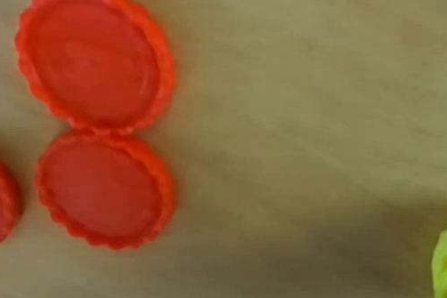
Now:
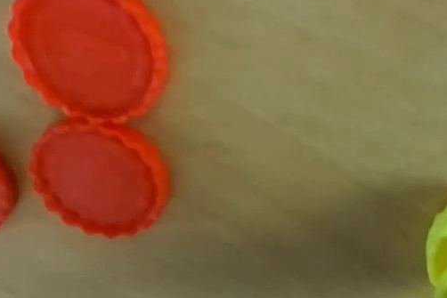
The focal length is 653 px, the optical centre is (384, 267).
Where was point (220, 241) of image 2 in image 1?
[225, 252]
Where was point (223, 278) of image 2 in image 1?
[229, 290]
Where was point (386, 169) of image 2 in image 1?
[392, 179]
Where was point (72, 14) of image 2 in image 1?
[79, 26]
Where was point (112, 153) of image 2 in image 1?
[118, 164]
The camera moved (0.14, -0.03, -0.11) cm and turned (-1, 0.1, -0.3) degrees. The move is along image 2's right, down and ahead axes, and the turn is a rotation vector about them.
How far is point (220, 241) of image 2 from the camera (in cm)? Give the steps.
Same point in image 1: (225, 252)
Lens distortion: small
With the camera's turn undone = (225, 252) rotated by (1, -0.1, 0.3) degrees = (224, 240)
Parallax in x = 224 - 220 = 4 px, too small to triangulate
Depth: about 17.8 cm
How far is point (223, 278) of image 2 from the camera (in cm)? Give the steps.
Same point in image 1: (229, 290)
Lens distortion: small
With the camera's turn undone = (229, 290) rotated by (1, -0.1, 0.3) degrees = (228, 278)
Parallax in x = 228 - 223 = 5 px, too small to triangulate
Depth: about 18.6 cm
